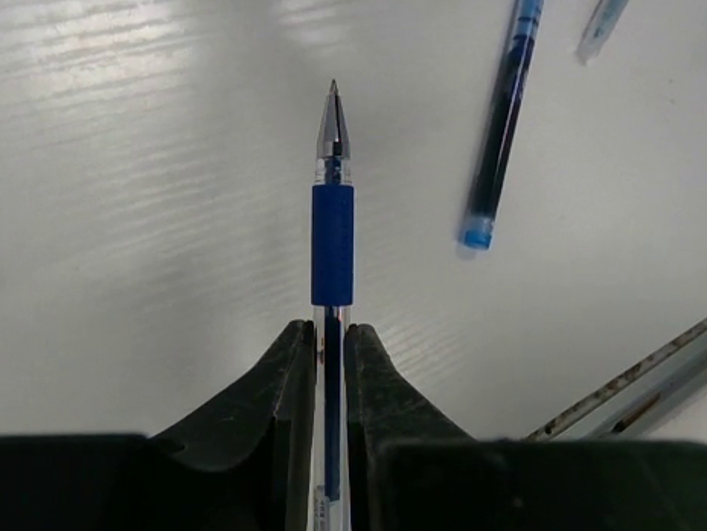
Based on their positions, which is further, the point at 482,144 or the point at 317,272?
the point at 482,144

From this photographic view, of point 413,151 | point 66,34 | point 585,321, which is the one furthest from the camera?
point 585,321

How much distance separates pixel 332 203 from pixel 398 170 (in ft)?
0.25

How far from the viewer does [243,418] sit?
0.282 feet

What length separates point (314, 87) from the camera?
19.9cm

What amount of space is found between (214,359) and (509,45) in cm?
16.5

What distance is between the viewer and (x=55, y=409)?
0.16 metres

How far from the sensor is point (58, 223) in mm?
164

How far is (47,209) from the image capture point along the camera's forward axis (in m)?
0.16

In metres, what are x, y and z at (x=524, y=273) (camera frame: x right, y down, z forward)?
(0.068, 0.003, 0.237)

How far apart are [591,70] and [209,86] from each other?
16.6 cm

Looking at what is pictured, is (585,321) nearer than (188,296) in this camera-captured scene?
No

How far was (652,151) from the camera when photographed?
27.2 cm

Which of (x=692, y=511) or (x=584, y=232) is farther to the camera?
(x=584, y=232)

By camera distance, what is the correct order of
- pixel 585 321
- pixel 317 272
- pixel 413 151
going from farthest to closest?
1. pixel 585 321
2. pixel 413 151
3. pixel 317 272

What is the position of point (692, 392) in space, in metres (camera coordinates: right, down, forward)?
(0.161, 0.060, 0.280)

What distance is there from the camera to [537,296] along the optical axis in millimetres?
239

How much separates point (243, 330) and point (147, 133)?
0.215ft

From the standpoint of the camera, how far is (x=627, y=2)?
26.2 centimetres

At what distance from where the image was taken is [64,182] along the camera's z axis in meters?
0.17

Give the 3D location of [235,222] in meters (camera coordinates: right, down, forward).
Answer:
(-0.037, -0.013, 0.186)

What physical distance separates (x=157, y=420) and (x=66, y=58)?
0.11 meters

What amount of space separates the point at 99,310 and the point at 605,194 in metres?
0.21
